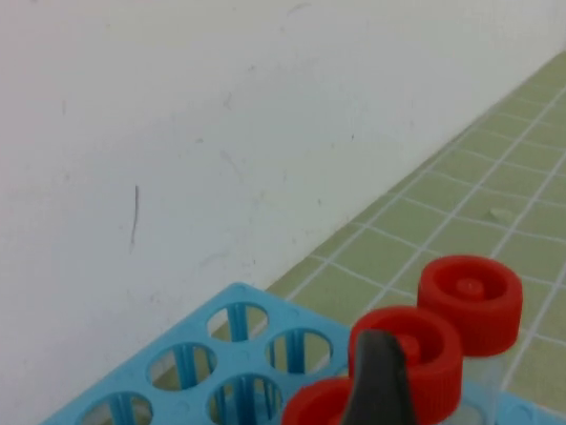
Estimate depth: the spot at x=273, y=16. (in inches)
12.7

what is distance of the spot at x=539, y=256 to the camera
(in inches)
15.1

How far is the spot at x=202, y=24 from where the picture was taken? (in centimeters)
28.7

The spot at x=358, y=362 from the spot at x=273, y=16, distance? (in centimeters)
25.7

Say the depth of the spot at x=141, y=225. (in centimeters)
28.8

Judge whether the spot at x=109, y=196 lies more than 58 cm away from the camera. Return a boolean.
false

